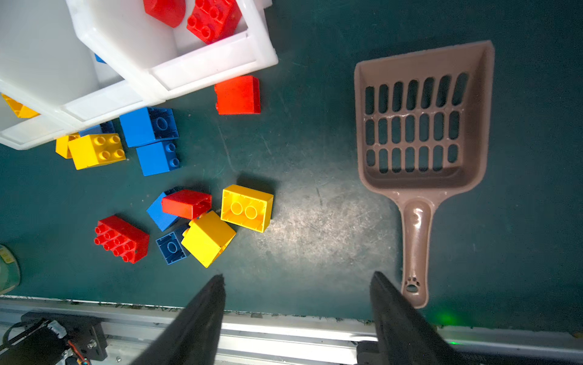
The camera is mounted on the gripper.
> How should the gripper move laterally to back off from the brown slotted scoop near (419, 126): to the right or to the left? Answer in JSON.
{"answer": "left"}
> Which vertical direction in the image is the metal rail near (284, 331) from the brown slotted scoop near (419, 126)? Answer up or down. Answer in JSON.
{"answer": "down"}
> Pretend the robot grabs the brown slotted scoop near (419, 126) and brings it to the metal rail near (284, 331). Does the gripper carry it left or right in the frame? Answer in JSON.
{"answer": "left"}
